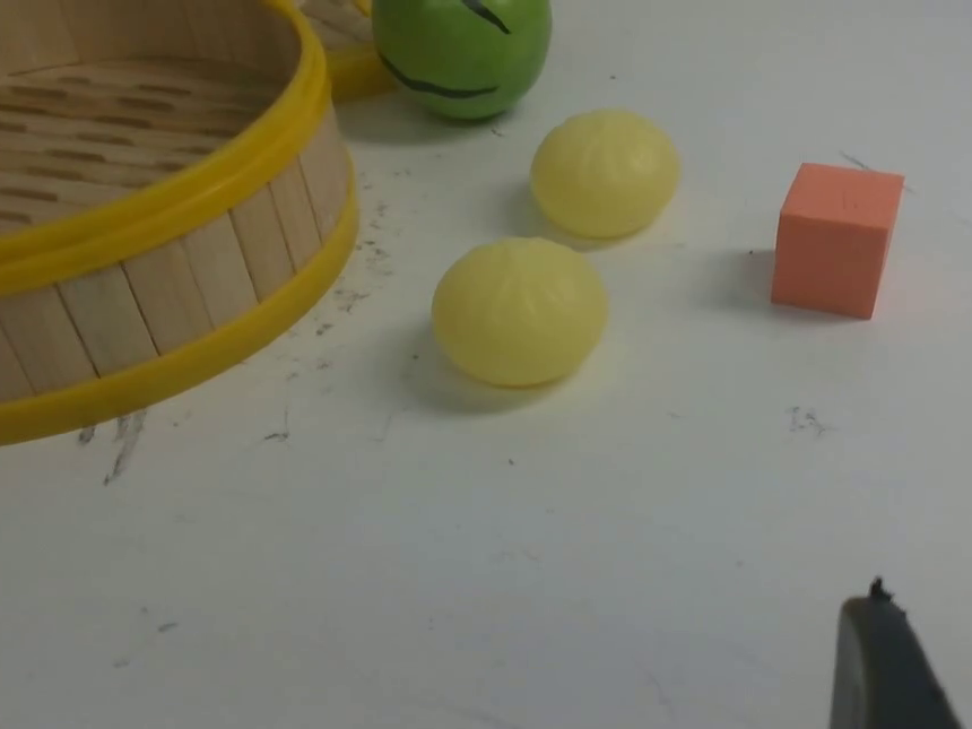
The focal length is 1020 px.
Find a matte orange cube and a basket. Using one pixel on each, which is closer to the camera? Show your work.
Matte orange cube: at (841, 205), depth ≈ 32.8 cm
Basket: at (2, 261), depth ≈ 27.9 cm
Comparison: 27.9 < 32.8
Answer: basket
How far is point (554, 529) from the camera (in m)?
0.280
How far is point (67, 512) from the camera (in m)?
0.293
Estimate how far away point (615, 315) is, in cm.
34.9
